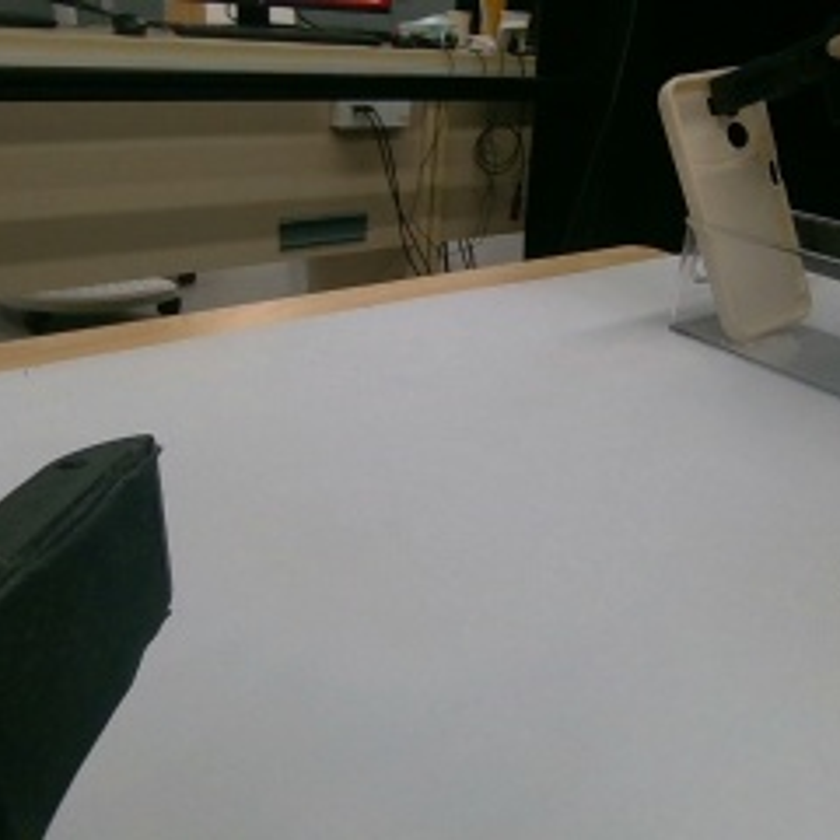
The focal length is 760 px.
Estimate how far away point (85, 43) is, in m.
1.205
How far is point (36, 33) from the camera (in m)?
1.192
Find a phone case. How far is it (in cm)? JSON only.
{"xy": [722, 148], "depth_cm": 48.6}
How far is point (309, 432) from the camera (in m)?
0.351
